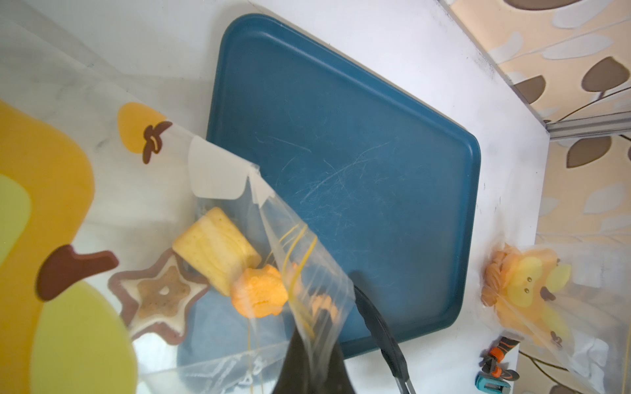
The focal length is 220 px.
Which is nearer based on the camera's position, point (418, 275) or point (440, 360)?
point (418, 275)

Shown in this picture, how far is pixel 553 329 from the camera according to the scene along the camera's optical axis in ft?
1.036

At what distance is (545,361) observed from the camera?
0.516 meters

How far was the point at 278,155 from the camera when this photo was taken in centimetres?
18.1

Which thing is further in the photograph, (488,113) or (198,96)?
(488,113)

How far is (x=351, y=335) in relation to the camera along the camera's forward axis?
0.774 feet

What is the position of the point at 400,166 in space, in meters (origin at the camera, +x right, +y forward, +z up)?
(0.101, 0.258, 0.031)

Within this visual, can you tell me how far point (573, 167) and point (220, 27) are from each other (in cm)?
79.4

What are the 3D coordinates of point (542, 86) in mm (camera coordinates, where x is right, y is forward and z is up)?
(460, 442, 206)

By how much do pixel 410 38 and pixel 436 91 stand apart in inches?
2.89

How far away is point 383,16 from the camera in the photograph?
23.8cm

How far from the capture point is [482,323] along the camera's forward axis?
1.340 feet

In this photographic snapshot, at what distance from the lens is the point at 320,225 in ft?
0.674

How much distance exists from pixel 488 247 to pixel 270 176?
1.407 ft

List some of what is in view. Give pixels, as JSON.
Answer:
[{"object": "bag", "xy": [300, 245]}]

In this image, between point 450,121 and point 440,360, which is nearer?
point 450,121

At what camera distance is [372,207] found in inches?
9.39

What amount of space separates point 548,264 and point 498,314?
0.375 feet
